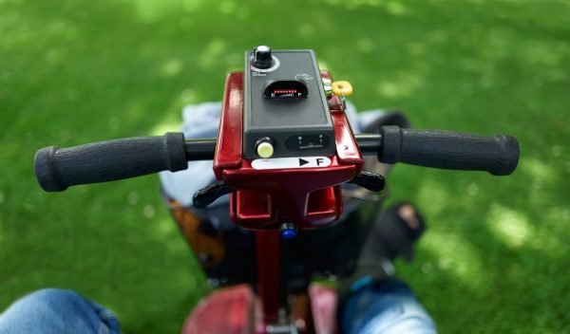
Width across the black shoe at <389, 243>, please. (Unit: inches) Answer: 3.6 inches
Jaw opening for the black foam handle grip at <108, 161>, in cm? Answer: 3.5 centimeters
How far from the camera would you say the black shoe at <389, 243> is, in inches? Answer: 42.0 inches
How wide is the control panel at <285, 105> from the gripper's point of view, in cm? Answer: 7.1 centimeters
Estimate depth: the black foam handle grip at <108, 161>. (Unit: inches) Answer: 21.2 inches
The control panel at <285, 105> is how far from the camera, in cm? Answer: 50.4 centimeters
